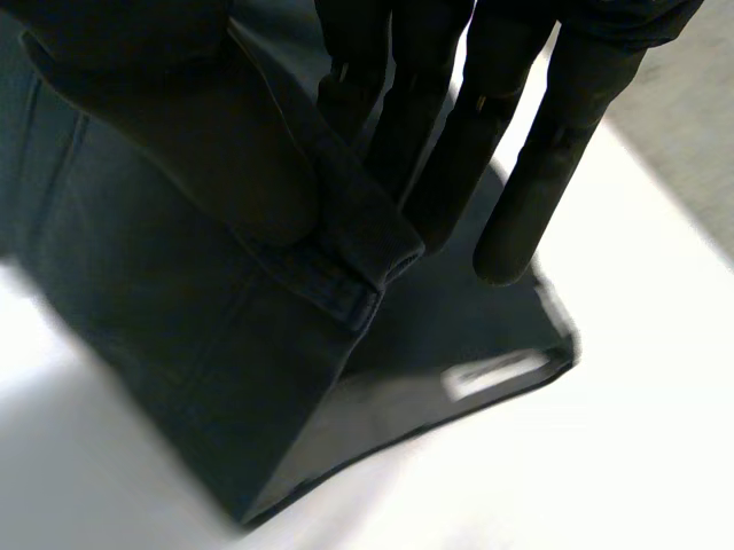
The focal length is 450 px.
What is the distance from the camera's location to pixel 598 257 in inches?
15.80

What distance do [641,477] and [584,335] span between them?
98 millimetres

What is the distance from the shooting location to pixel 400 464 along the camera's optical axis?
0.692 feet

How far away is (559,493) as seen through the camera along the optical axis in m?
0.248

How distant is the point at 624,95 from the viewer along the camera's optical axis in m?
0.601

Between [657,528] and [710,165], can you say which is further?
[710,165]

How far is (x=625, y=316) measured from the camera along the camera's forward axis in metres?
0.375

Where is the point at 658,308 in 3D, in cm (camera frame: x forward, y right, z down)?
(41.3, 27.3, 3.5)

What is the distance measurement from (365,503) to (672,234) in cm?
51.8

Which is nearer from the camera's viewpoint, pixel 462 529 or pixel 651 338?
pixel 462 529

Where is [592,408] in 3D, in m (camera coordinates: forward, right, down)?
(0.296, 0.152, 0.091)

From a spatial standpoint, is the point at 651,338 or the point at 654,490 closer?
the point at 654,490

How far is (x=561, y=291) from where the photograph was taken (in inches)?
13.61

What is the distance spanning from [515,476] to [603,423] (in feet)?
0.314

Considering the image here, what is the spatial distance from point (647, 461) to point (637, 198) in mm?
341

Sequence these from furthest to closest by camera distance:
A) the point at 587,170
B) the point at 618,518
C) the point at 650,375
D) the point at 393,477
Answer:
the point at 587,170, the point at 650,375, the point at 618,518, the point at 393,477

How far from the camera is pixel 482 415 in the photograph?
0.248 m

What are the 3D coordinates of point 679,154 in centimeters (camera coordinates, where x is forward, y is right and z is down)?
(58.5, 41.4, -15.3)

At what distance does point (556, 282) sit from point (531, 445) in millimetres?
141

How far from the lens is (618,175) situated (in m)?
0.535

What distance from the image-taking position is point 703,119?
55.7 cm

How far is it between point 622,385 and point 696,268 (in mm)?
288

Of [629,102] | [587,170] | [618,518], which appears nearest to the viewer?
[618,518]
